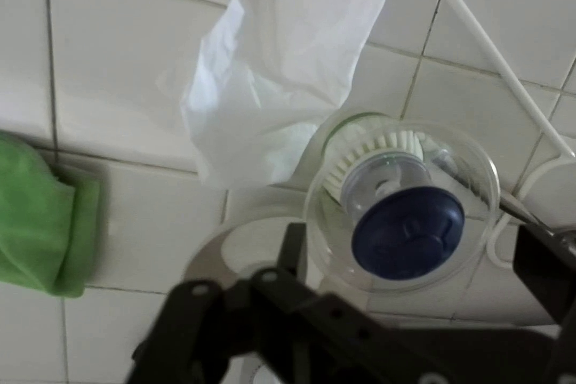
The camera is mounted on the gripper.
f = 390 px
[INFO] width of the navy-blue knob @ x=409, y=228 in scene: 0.058 m
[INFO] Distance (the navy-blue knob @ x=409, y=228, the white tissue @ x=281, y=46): 0.136 m
